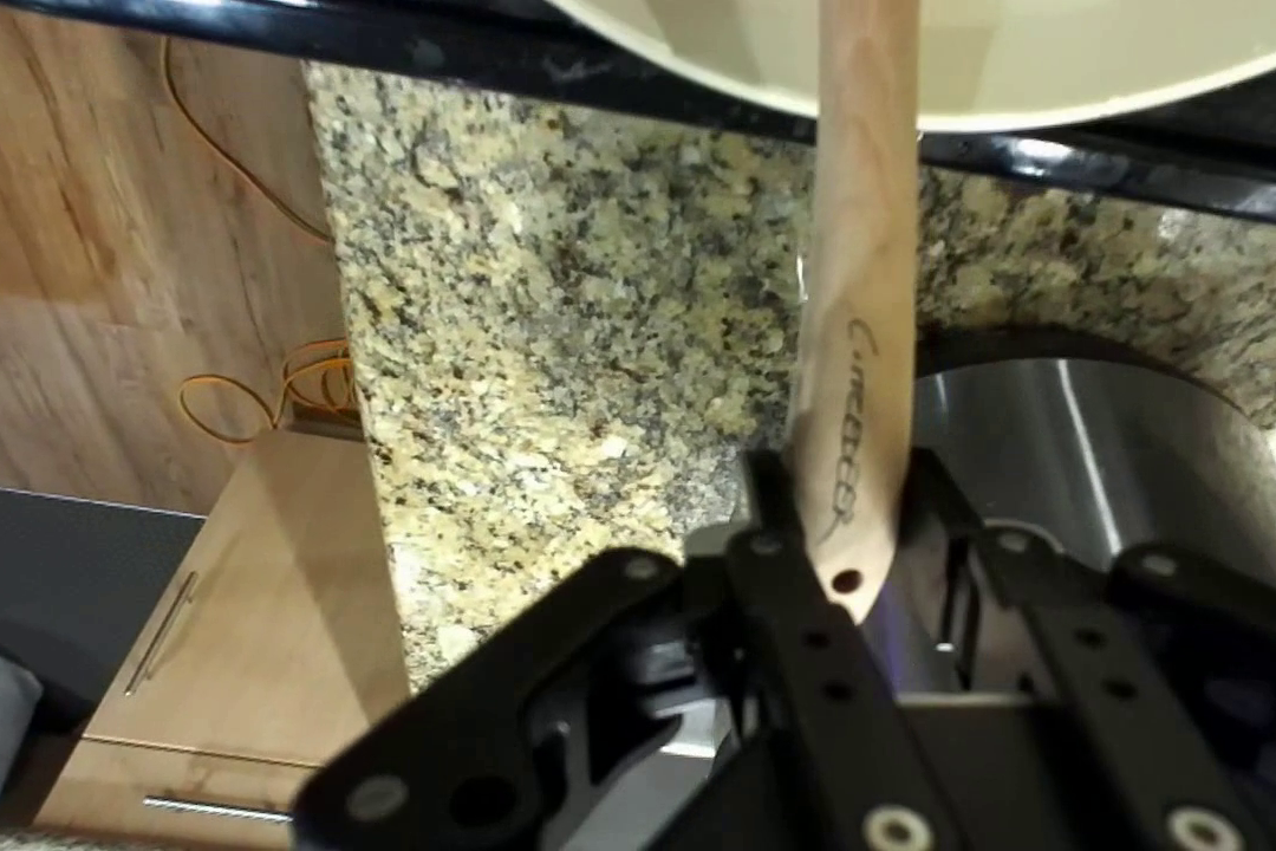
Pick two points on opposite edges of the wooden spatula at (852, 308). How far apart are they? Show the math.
Actual size: about 2.0 cm
Edge pixels: (805, 305), (914, 312)
Size in the image = sqrt((914 - 805)^2 + (312 - 305)^2) = 109 px
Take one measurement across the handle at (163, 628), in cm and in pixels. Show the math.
Actual size: about 20.3 cm
Edge pixels: (127, 695), (195, 572)
Size in the image = sqrt((195 - 127)^2 + (695 - 572)^2) = 141 px
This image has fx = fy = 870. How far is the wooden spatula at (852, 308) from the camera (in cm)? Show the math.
Depth = focal length * actual size / size in the image = 870 * 2.0 / 109 = 16.0 cm
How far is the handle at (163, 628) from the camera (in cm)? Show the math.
Depth = focal length * actual size / size in the image = 870 * 20.3 / 141 = 125.3 cm
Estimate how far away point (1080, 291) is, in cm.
36.0
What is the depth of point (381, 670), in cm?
130.8
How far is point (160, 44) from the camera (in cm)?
119.6
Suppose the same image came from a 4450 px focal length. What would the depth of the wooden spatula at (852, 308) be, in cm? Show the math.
Depth = focal length * actual size / size in the image = 4450 * 2.0 / 109 = 81.7 cm
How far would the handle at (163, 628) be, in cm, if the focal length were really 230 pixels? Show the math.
Depth = focal length * actual size / size in the image = 230 * 20.3 / 141 = 33.1 cm
